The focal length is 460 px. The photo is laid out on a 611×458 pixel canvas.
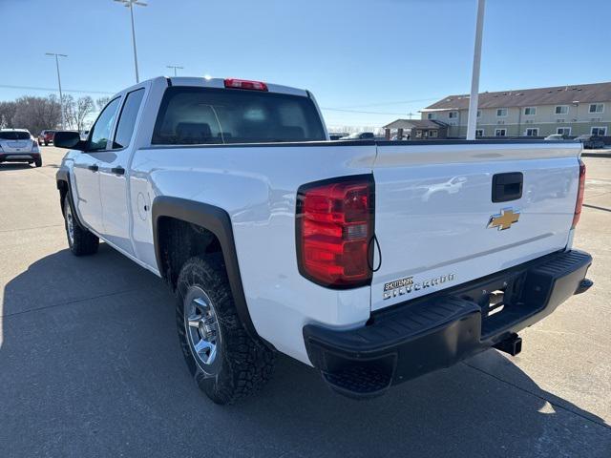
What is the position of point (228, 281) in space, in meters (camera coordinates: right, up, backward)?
(-0.42, -0.28, -2.47)

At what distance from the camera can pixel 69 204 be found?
571 centimetres

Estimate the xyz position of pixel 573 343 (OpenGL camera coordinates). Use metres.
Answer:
(2.03, -0.86, -3.46)

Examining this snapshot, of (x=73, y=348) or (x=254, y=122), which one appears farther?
(x=254, y=122)

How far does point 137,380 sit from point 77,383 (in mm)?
378

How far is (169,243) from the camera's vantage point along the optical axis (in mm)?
3291

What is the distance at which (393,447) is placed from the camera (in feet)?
7.72

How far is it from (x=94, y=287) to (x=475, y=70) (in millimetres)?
9511

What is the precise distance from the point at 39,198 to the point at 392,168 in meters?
11.4

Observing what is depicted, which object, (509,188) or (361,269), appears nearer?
(361,269)

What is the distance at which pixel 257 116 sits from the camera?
161 inches

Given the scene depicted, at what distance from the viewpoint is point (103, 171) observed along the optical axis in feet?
13.5

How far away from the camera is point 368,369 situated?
1.86 metres

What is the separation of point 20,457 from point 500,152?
2865 mm

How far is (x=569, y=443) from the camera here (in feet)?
7.77

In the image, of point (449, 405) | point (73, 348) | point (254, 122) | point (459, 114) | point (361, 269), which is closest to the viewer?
point (361, 269)

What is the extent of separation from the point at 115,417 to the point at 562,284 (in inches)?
105

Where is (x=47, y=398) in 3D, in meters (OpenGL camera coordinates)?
(-1.57, -1.03, -2.77)

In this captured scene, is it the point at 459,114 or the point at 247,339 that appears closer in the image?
the point at 247,339

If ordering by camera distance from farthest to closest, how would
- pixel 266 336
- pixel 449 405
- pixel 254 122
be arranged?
pixel 254 122 → pixel 449 405 → pixel 266 336

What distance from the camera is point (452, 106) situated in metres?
63.8

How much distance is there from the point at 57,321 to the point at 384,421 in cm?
290

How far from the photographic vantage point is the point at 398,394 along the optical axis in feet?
9.28
